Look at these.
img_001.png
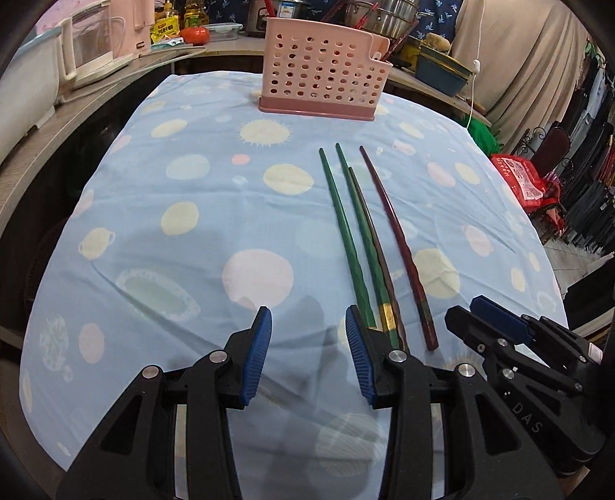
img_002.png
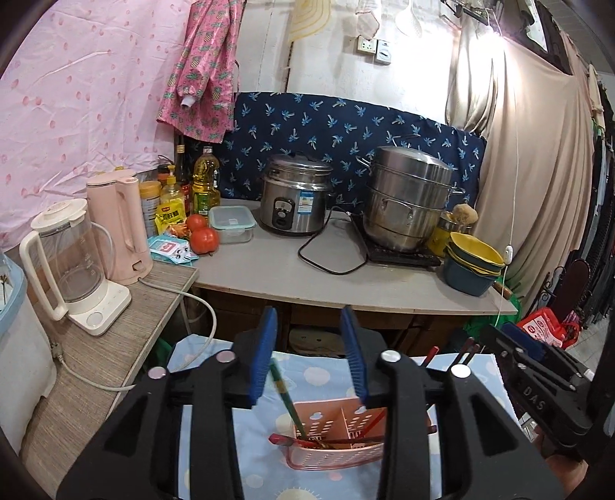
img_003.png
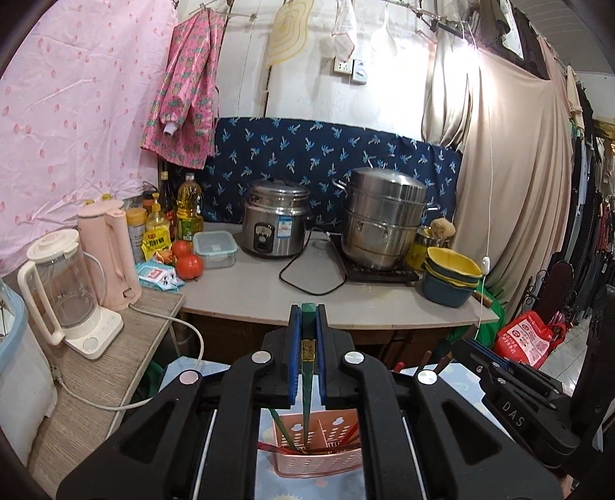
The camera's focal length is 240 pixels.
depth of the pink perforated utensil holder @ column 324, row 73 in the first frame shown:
25.7 centimeters.
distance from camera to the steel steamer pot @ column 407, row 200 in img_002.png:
65.9 centimeters.
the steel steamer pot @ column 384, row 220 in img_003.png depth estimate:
71.2 centimeters.
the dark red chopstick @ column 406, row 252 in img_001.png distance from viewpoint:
19.2 centimeters.
